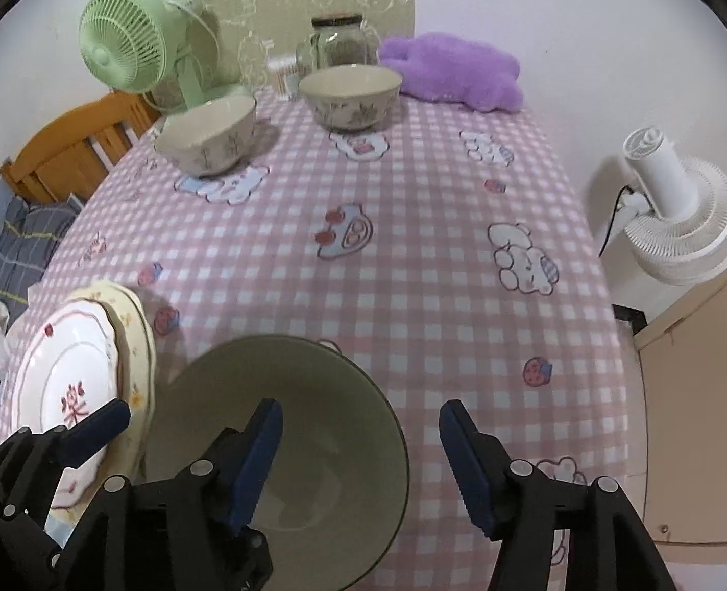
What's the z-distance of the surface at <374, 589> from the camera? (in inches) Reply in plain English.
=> The camera is separated from the surface at <374, 589> by 5.1 inches.
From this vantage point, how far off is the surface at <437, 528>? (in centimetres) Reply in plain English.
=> Looking through the camera, the surface at <437, 528> is about 15.0 centimetres away.
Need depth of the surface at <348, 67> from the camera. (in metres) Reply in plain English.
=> The range from the camera to the surface at <348, 67> is 0.344 metres.
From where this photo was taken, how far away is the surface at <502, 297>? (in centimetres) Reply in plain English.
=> The distance between the lens and the surface at <502, 297> is 23.2 centimetres.
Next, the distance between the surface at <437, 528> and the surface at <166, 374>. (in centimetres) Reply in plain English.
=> From the surface at <437, 528> to the surface at <166, 374> it is 22.6 centimetres.
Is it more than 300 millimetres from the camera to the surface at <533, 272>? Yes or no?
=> No.
